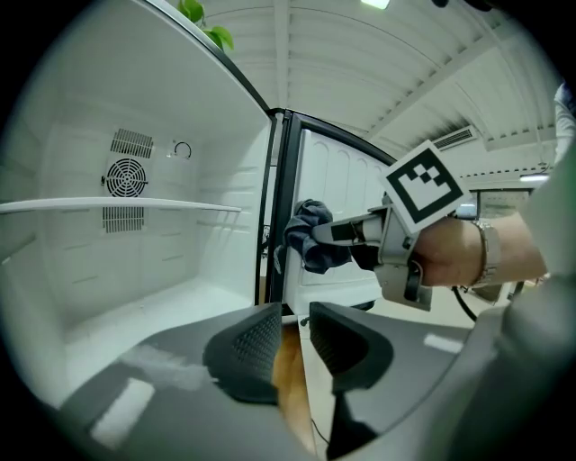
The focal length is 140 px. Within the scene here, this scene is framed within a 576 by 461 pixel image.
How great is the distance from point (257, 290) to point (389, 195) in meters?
0.304

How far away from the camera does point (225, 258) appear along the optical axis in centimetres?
29.2

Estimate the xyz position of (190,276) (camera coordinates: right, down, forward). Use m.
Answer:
(-0.290, 0.120, 0.321)

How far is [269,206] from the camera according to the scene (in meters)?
0.270

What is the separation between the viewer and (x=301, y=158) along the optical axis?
242mm

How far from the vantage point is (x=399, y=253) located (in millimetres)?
102

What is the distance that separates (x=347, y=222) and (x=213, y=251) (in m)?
0.303

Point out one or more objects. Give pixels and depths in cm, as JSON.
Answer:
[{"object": "cloth", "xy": [308, 238], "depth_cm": 20.7}]

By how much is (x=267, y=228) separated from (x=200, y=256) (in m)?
0.214

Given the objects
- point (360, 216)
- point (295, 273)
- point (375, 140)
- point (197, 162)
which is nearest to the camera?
point (360, 216)

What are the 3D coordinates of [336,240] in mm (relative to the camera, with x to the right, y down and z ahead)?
(55, 8, 169)

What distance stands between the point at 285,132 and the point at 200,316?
0.396 m

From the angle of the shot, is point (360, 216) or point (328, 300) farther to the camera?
point (328, 300)

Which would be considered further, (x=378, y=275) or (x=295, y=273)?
(x=295, y=273)

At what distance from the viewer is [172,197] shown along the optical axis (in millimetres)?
253

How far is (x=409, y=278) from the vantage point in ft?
0.371

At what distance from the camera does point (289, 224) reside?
219 mm

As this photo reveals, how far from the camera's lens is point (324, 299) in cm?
30.8
